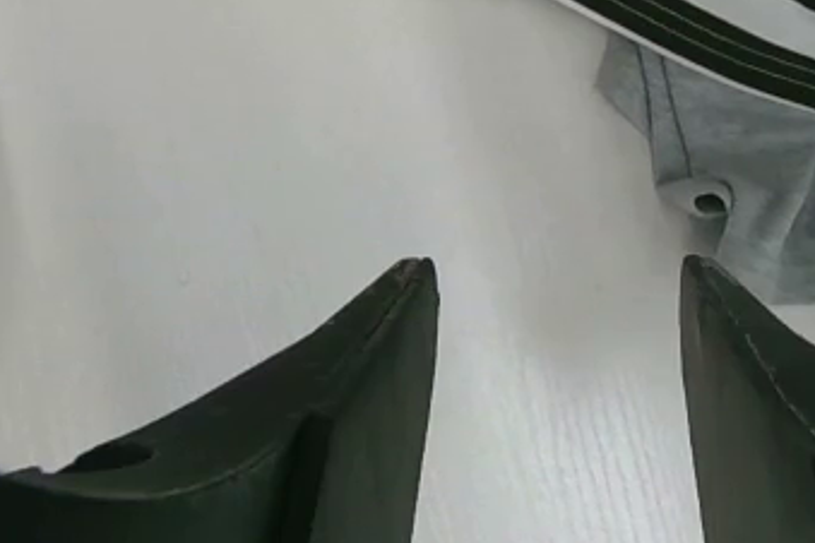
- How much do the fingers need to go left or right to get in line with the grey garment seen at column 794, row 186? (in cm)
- Right: 9.1cm
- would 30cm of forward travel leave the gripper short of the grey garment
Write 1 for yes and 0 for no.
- 0
